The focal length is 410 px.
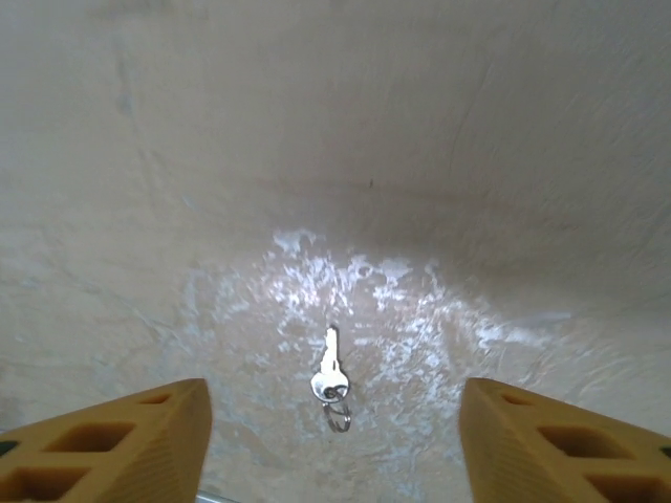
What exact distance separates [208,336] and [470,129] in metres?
0.13

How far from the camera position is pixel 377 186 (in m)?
0.13

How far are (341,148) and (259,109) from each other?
3.1 centimetres

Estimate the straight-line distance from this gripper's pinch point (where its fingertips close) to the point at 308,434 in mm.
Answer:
85

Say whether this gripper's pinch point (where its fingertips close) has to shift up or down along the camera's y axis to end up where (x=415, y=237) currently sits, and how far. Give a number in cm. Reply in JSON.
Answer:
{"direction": "up", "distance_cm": 3.8}

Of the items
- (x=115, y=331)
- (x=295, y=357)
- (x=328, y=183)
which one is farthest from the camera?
(x=115, y=331)

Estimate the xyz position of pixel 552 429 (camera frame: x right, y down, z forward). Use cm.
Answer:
(3.8, 3.2, 7.2)

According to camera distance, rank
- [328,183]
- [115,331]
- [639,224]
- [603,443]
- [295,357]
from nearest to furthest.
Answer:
[603,443], [639,224], [328,183], [295,357], [115,331]

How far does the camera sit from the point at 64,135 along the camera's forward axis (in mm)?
168

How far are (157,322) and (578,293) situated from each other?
160 mm

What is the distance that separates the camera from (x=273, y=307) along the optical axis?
0.16m

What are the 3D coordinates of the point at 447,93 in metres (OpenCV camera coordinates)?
(0.033, -0.044, 0.117)

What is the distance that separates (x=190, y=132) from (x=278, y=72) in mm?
40

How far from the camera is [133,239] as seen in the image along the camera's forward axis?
17.1cm

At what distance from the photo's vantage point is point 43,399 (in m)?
0.22

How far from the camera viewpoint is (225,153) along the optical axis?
5.74 inches

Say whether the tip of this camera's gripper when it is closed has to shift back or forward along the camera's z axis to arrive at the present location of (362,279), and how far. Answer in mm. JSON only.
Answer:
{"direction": "forward", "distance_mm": 48}

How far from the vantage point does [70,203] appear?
0.18 m

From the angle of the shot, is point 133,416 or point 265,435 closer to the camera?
point 133,416

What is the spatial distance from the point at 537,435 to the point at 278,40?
0.12 m

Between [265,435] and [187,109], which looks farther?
[265,435]

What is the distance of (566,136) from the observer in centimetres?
11.0

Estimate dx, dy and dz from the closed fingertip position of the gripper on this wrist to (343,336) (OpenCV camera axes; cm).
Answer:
(0.3, -0.2, 5.6)

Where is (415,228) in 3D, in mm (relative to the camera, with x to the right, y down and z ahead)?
(26, -6, 131)

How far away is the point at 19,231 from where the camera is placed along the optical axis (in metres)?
0.19

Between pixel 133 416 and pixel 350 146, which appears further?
pixel 350 146
